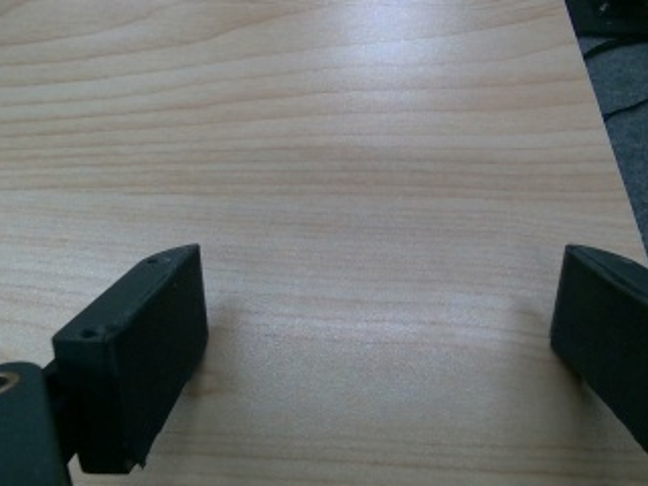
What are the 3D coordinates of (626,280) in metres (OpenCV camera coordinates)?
(0.051, 0.006, 0.071)

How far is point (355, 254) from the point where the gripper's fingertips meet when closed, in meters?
0.008

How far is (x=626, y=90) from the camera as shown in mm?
1104

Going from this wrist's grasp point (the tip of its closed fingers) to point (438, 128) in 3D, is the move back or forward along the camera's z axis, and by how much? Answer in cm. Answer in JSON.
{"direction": "forward", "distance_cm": 1.9}

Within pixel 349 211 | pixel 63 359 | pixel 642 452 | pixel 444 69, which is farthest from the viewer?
pixel 444 69

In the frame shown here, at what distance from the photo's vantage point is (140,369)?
0.222 feet

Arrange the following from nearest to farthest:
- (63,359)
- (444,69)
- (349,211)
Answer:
(63,359) → (349,211) → (444,69)

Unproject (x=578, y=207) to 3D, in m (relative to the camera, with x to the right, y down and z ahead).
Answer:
(0.070, -0.010, 0.117)

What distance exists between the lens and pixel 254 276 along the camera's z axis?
11.0 cm

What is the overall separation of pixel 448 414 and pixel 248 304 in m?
0.05

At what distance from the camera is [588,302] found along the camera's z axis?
0.08 meters

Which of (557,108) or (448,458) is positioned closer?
(448,458)

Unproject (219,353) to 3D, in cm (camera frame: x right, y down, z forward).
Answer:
(-2.4, 2.5, 10.1)

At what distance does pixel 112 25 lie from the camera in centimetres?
15.9

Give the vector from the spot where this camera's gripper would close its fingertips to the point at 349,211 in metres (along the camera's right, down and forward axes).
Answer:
(-0.007, -0.017, 0.007)

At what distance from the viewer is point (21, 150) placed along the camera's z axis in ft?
0.43

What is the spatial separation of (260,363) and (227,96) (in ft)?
0.28

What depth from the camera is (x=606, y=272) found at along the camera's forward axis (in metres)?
0.07

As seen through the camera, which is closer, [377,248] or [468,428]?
[468,428]

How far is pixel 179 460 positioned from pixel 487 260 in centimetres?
8.4

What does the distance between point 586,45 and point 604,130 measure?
1346mm

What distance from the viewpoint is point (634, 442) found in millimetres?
89

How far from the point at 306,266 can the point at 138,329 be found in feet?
0.16

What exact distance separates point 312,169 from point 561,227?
0.07 meters

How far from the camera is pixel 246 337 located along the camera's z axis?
10.3 cm

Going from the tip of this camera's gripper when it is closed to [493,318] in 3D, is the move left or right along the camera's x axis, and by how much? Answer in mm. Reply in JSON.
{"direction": "right", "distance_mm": 27}
